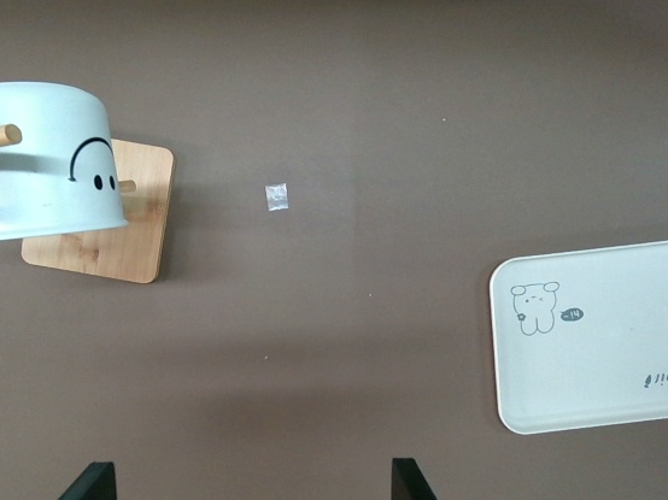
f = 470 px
Q: The mug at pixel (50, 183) sideways from the fingers: how far?
A: 128 mm left
Q: how far do I still have to push forward to be even with the mug
A: 118 mm
Q: What up/down adjustment of the end effector, in its own frame, centers it on the small pale scrap?
A: 148 mm up
